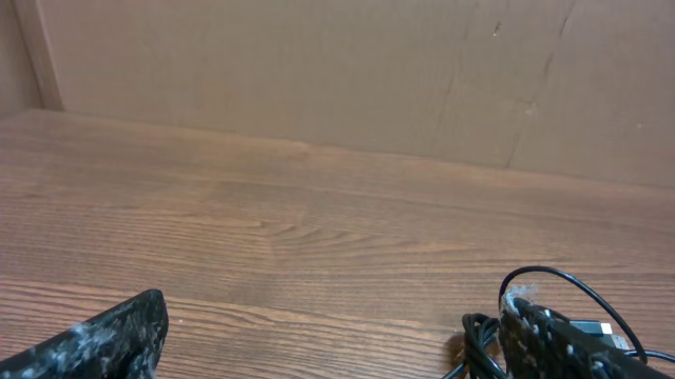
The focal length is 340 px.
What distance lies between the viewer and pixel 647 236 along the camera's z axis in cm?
47.8

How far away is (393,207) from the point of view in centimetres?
46.6

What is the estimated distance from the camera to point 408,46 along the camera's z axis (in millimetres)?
543

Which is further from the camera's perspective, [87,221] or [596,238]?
[596,238]

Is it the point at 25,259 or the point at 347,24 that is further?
the point at 347,24

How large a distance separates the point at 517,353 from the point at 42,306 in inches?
13.48

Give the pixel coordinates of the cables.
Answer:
[480, 339]

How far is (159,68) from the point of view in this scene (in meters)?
0.573

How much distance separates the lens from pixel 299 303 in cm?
30.7

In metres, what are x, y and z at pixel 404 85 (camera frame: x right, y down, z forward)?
(0.110, -0.175, 0.573)

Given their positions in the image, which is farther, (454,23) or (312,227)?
(454,23)

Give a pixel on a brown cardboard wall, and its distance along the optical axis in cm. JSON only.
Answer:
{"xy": [315, 73], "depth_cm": 56.8}

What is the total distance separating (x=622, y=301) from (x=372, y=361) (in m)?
0.288

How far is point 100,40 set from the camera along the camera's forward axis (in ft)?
1.818

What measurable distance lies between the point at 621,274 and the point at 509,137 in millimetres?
288

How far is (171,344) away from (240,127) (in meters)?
0.431

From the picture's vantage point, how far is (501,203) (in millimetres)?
513

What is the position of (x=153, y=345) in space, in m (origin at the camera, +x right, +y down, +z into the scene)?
(-0.048, 0.041, 0.088)

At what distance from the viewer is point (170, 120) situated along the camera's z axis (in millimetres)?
617
